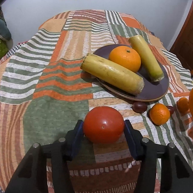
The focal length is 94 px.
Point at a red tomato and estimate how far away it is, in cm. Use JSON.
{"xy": [103, 129], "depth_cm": 9.3}
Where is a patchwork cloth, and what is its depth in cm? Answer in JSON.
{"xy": [46, 85], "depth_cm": 14.8}
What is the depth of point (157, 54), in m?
0.284
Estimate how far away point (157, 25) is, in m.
1.106
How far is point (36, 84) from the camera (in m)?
0.148
